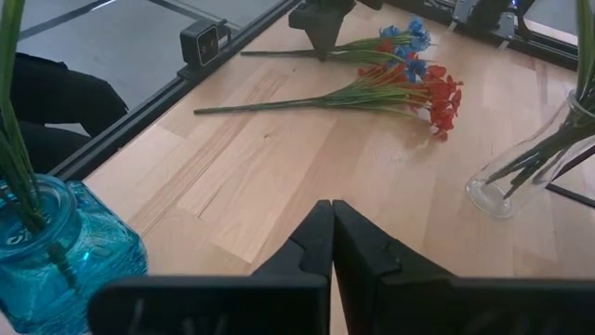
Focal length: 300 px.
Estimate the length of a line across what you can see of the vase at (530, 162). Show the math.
Real size ≈ 14.0 cm
Edge pixels: (479, 207), (589, 112)
Apparent size = √((589 − 479)² + (207 − 112)²) = 145 px
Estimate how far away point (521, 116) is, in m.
0.47
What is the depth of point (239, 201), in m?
0.30
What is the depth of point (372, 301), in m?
0.06
